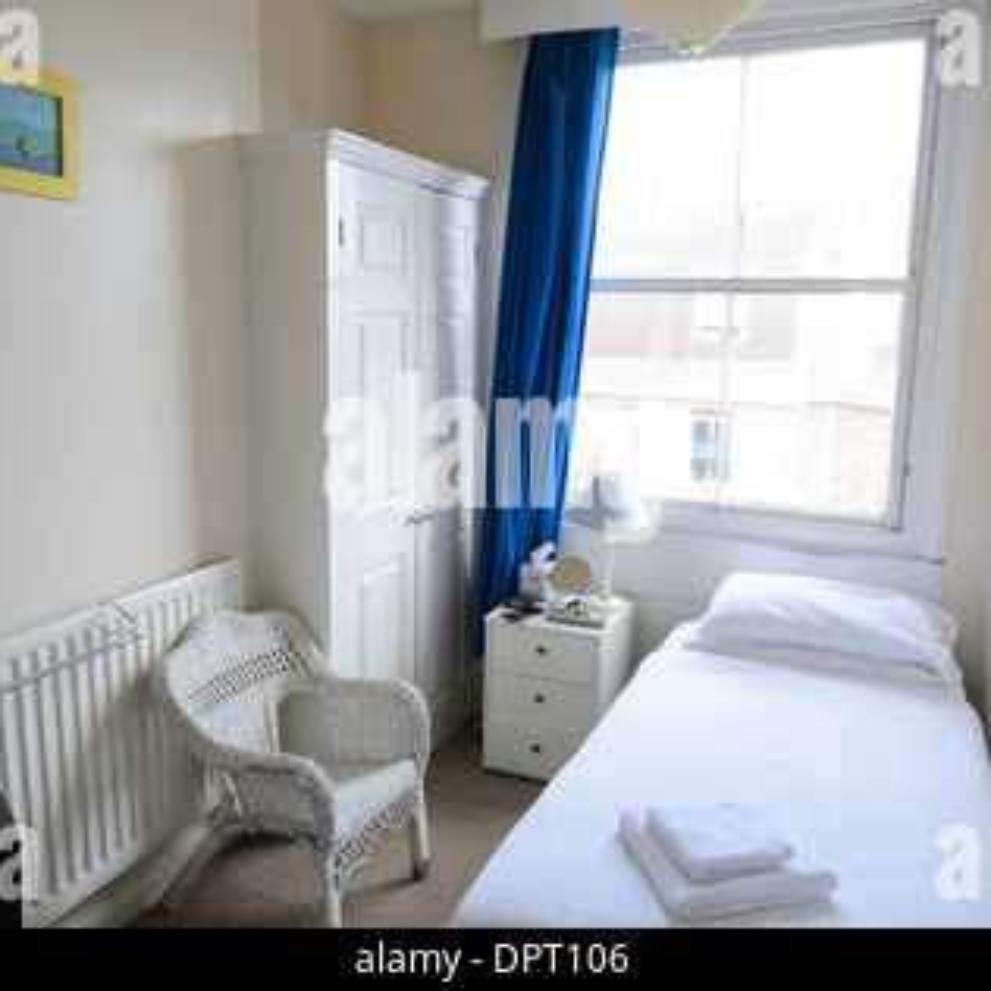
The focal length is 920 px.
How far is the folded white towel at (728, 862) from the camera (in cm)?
163.0
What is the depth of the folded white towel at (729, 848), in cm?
170.2
